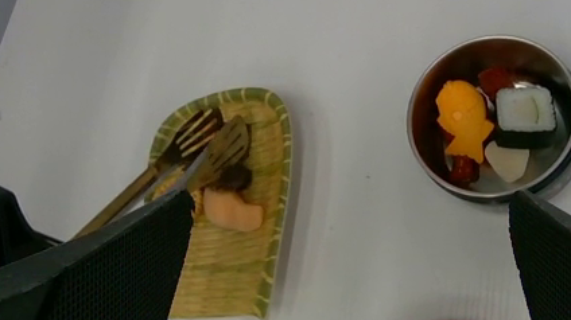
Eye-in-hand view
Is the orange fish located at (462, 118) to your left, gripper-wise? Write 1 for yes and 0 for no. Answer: 0
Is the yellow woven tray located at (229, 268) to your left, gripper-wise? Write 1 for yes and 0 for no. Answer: 1
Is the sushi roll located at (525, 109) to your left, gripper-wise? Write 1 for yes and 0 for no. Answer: 0
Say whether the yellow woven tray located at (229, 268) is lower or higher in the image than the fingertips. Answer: lower
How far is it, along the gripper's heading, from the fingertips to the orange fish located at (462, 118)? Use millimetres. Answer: 173
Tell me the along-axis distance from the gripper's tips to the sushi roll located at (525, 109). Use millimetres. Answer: 171
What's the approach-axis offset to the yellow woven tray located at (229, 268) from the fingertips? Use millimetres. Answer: 119
